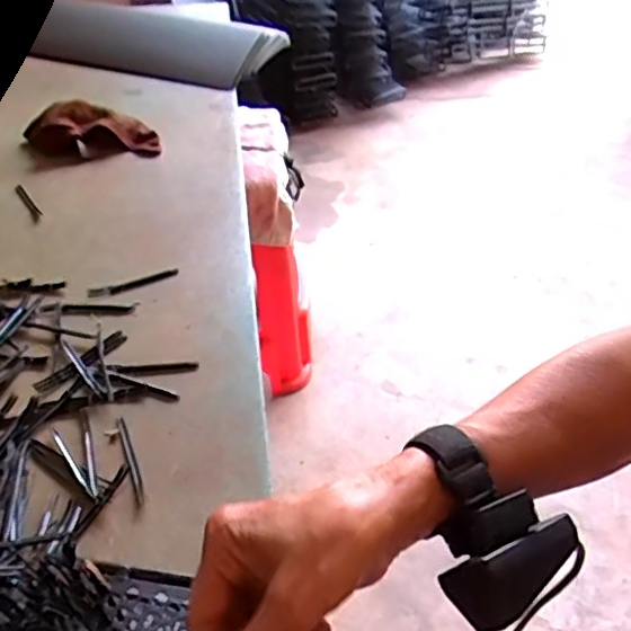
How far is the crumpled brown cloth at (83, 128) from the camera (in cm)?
87.3
